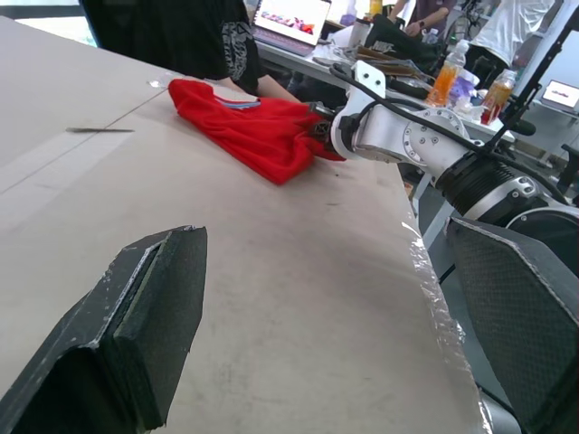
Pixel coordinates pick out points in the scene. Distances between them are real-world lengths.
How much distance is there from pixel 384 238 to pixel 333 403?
0.19 m

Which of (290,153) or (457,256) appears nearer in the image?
(457,256)

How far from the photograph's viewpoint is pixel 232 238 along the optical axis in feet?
0.99

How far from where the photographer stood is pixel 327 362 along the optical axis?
22.7 cm

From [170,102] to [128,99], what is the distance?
0.186ft

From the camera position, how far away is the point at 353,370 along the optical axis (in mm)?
227

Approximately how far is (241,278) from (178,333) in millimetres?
196

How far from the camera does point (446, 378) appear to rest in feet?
0.80

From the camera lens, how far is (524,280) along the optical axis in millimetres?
68

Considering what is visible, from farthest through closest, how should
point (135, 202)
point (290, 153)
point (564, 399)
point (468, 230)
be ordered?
point (290, 153), point (135, 202), point (468, 230), point (564, 399)

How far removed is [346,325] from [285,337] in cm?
5.0

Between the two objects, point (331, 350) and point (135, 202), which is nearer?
point (331, 350)

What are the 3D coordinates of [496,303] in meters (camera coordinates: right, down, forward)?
(0.045, 0.019, 0.077)

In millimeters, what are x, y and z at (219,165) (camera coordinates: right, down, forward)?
(-80, -58, 403)

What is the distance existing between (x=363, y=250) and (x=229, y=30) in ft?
3.00

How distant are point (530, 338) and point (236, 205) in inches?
11.65

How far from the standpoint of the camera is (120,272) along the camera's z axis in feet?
0.22

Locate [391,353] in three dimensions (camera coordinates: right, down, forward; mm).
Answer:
(70, 96, 246)

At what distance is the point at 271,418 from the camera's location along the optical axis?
0.618 feet

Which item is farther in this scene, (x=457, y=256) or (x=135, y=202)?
(x=135, y=202)

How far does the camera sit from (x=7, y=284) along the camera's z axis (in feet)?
0.69

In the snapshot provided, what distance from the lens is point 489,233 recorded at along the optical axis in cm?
8.1

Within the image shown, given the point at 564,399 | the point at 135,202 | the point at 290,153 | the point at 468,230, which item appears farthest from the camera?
the point at 290,153
